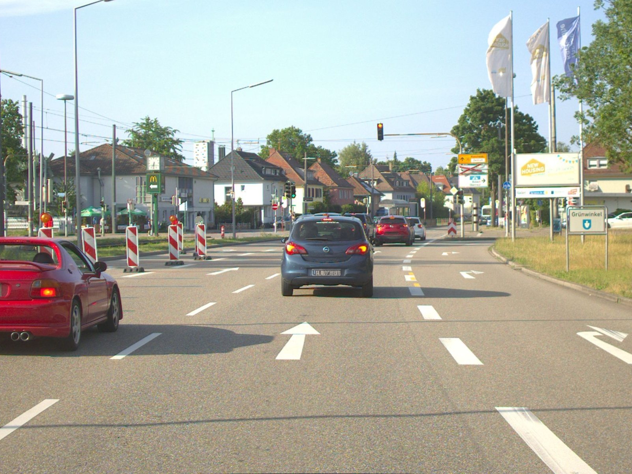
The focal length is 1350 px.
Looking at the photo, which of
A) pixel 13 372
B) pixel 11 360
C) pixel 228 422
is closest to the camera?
pixel 228 422

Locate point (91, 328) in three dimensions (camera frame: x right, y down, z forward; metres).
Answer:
(-2.48, 1.01, 14.92)

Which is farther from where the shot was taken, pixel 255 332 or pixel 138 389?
pixel 255 332

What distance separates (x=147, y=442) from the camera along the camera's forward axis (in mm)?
8984

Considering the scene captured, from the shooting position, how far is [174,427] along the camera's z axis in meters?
9.59

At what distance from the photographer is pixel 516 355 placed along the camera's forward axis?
14788mm

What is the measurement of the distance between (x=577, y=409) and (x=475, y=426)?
1.20 meters

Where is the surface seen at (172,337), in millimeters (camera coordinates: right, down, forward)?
(-1754, 1212, 16477)

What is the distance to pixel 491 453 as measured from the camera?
8682mm

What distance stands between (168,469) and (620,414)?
161 inches

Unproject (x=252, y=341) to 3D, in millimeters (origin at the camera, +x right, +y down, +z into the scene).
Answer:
(-744, 1233, 16011)

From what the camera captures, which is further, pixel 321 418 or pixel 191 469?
pixel 321 418

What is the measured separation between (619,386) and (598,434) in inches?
109

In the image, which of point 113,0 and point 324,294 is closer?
point 324,294

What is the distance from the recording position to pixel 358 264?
2393 cm

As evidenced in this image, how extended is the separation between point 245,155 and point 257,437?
66.7 metres

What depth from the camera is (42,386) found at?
11794 millimetres

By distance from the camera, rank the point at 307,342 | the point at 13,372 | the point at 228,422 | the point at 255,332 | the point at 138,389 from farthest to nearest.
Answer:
the point at 255,332, the point at 307,342, the point at 13,372, the point at 138,389, the point at 228,422

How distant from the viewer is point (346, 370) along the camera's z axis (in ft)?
43.3

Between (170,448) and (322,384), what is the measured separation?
11.4 ft

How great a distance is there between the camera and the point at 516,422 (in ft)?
32.9

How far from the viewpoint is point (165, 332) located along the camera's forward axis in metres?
17.0

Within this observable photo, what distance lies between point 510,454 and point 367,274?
15.2m
